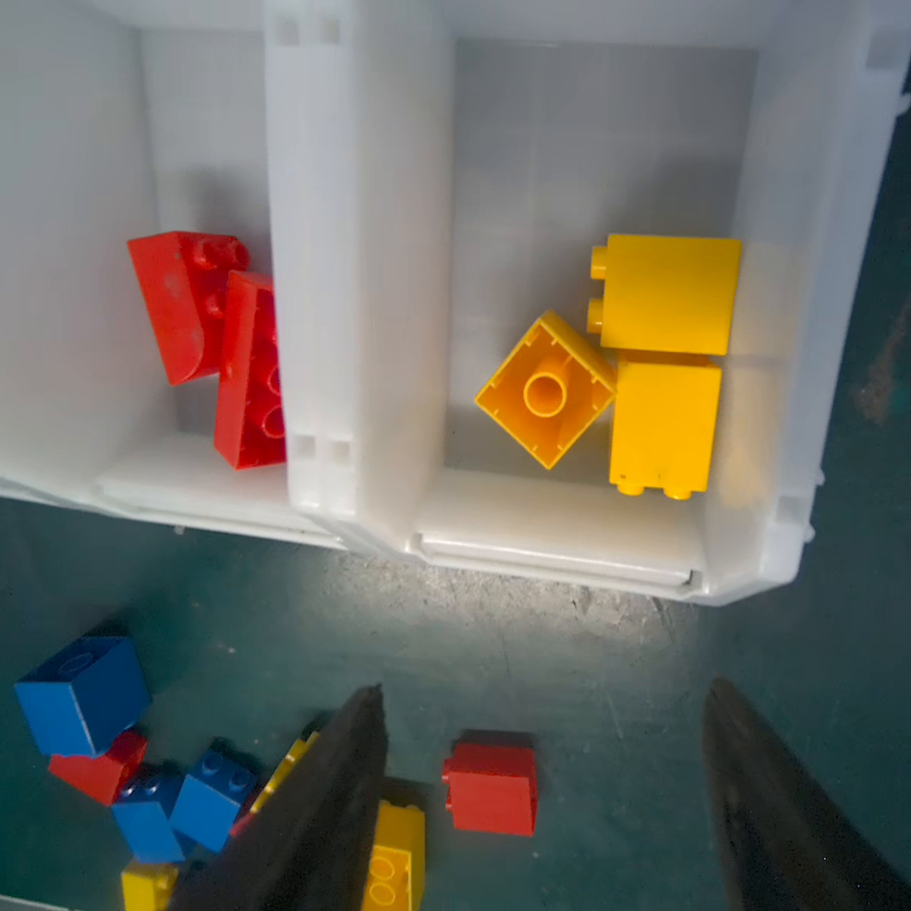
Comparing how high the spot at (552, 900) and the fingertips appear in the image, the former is lower.
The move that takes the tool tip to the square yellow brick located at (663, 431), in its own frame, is 0.04 metres to the right, 0.01 metres up and 0.08 metres forward.
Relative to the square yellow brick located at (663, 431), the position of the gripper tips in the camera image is lower.
